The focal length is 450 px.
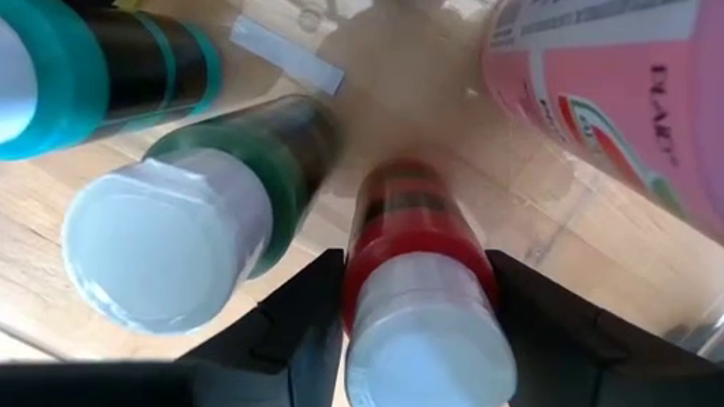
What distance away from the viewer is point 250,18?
15.1 cm

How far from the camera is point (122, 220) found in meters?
0.06

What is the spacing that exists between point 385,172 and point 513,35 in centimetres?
5.8

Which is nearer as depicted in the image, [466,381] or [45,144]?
[466,381]

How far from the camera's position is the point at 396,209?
10.7 centimetres

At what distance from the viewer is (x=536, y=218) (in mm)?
162

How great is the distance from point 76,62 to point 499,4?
0.11 meters

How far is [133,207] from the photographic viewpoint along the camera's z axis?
61 millimetres

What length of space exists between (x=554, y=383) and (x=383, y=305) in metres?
0.03

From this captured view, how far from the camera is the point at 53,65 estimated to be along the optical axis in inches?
3.26

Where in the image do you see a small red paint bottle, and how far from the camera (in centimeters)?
(417,322), 6.6 centimeters

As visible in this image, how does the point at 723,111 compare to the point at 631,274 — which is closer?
the point at 723,111

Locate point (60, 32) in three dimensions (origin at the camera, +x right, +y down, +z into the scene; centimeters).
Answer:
(-5.6, -3.2, 8.4)

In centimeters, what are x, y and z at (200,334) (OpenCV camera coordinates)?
(-6.7, 5.4, 19.2)

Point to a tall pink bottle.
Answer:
(657, 70)

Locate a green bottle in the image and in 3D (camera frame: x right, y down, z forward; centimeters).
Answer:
(197, 224), at (-2.2, 0.3, 6.3)

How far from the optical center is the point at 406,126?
0.16 m

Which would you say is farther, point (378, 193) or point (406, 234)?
point (378, 193)

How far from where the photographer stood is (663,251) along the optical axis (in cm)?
16.2

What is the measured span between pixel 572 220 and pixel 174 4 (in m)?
0.16
